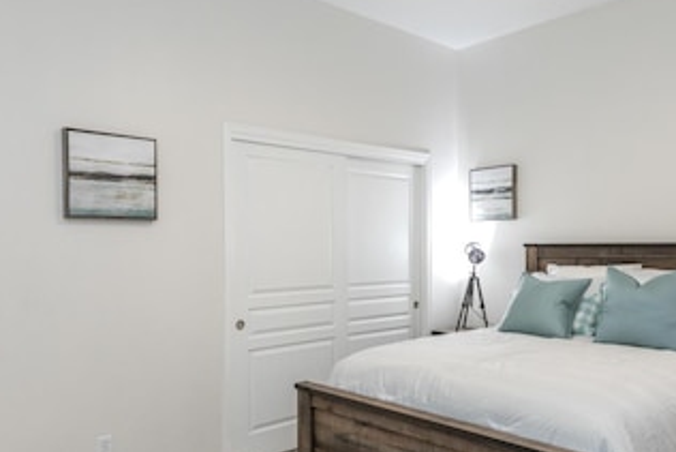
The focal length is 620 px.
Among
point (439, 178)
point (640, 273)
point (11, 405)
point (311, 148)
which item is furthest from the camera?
point (439, 178)

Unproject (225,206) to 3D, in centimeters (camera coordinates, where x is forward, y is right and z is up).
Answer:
(361, -62, 10)

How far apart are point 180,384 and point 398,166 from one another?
2.22 m

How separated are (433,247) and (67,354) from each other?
2.68 metres

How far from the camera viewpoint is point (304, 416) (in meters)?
2.95

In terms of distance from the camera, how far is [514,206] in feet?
14.7

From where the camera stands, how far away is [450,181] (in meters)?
4.90

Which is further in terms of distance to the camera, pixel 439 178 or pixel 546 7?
pixel 439 178

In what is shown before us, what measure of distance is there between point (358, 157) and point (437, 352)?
185cm

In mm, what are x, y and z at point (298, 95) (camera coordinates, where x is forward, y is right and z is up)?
(3971, -227, 810)

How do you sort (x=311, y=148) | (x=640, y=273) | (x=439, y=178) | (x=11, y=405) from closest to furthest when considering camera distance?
1. (x=11, y=405)
2. (x=640, y=273)
3. (x=311, y=148)
4. (x=439, y=178)

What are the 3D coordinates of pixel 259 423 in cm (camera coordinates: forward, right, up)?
(380, -46, -120)

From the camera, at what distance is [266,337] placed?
384 cm

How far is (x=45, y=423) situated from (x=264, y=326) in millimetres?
1273

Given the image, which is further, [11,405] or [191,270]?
[191,270]

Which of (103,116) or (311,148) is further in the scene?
(311,148)

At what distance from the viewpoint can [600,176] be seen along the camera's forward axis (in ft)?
13.1

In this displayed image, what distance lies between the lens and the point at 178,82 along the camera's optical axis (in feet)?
11.4

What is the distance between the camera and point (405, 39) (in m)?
4.61

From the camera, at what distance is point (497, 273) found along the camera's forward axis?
4.67m

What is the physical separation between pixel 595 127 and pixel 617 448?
2707 mm

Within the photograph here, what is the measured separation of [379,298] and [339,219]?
2.25ft

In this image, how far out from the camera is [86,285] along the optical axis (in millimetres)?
3114
